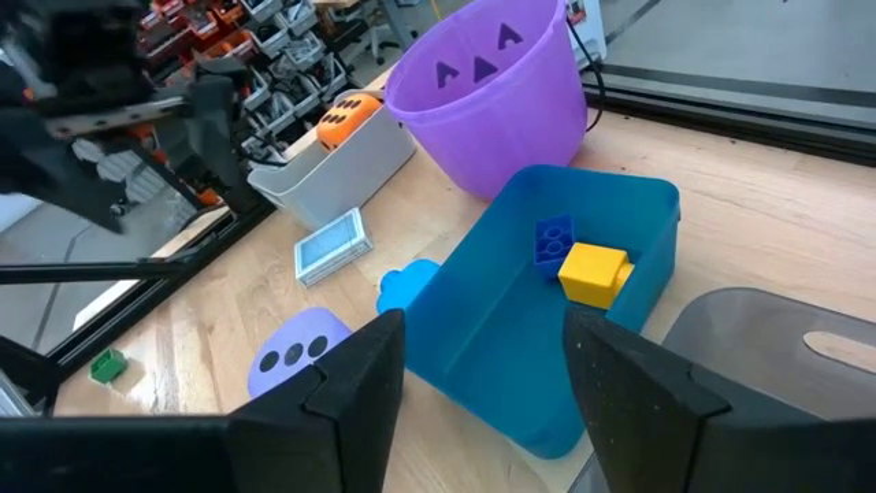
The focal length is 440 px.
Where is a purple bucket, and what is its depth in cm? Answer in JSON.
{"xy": [500, 95], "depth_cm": 33.1}
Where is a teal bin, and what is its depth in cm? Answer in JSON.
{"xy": [478, 341], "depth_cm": 34.0}
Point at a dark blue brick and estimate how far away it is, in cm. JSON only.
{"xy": [553, 240], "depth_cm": 34.7}
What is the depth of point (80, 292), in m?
3.089
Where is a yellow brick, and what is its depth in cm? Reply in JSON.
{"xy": [594, 271], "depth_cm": 29.9}
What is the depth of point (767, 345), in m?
0.247
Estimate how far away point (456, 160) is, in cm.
39.7
